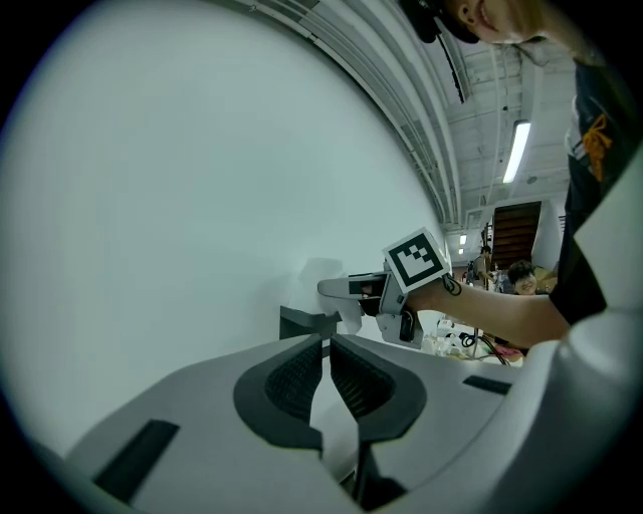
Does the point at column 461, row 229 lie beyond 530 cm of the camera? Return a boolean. false
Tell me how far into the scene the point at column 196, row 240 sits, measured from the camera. Its depth is about 19.8 cm.
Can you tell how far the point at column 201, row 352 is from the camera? It's roughly 18.1 cm from the lens.
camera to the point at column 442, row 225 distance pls About 305.7 cm from the camera.
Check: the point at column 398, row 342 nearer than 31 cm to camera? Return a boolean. true
